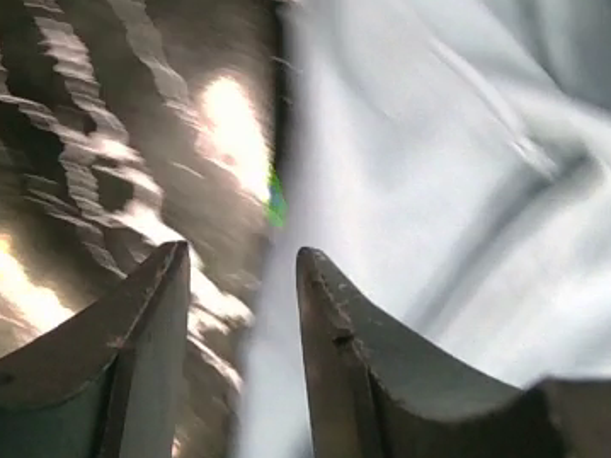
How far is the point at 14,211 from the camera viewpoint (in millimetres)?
224

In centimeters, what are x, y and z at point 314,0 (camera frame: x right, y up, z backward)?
(0.3, 8.5, -24.1)

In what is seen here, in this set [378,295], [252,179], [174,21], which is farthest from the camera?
[378,295]

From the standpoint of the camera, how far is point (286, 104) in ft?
0.81

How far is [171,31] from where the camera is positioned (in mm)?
227

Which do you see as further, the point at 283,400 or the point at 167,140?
the point at 283,400

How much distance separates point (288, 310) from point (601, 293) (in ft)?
0.49

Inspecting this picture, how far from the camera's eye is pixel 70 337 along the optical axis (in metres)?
0.09

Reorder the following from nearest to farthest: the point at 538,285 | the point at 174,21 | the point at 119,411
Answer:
the point at 119,411, the point at 174,21, the point at 538,285

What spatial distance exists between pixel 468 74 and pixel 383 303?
0.10m

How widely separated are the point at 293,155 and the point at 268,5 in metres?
0.06

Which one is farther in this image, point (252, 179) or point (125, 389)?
point (252, 179)

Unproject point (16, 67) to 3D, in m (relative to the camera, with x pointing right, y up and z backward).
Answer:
(-0.097, 0.054, -0.212)

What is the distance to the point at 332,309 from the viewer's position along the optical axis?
10.5 cm

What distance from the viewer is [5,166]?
0.719 feet

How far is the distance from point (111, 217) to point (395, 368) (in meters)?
0.17

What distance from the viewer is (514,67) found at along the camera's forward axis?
0.27 meters

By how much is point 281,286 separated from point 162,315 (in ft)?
0.55

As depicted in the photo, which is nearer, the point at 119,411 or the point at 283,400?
the point at 119,411

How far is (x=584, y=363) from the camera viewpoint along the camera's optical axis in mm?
323

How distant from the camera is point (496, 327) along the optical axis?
0.996 feet

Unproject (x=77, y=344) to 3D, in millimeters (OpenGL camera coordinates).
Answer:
(-30, -15, -87)

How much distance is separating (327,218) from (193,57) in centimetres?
8.2
